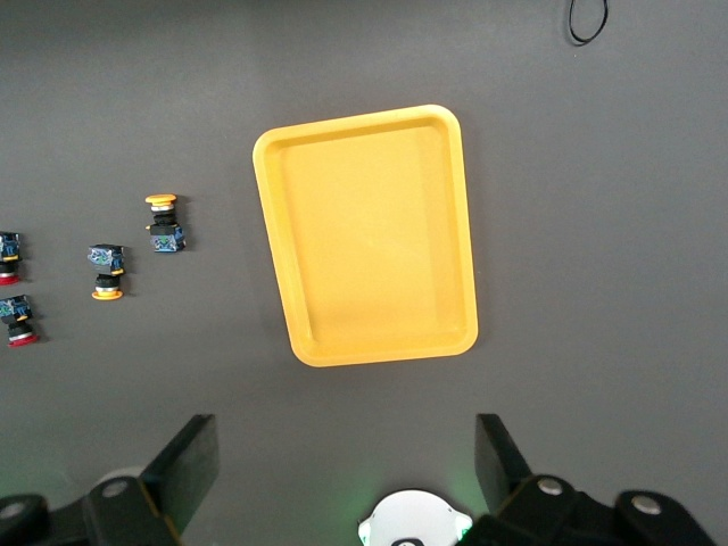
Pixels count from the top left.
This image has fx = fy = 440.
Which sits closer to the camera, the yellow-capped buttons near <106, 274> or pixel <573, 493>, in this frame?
Pixel <573, 493> is closer.
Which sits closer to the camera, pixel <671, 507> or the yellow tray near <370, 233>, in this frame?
Pixel <671, 507> is closer.
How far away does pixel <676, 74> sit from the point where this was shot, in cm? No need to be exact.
Somewhere near 52 cm.
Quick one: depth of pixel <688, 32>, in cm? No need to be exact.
It's about 51 cm away.
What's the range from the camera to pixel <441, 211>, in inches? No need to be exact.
Depth: 23 in.
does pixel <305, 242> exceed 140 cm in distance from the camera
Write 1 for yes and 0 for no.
0
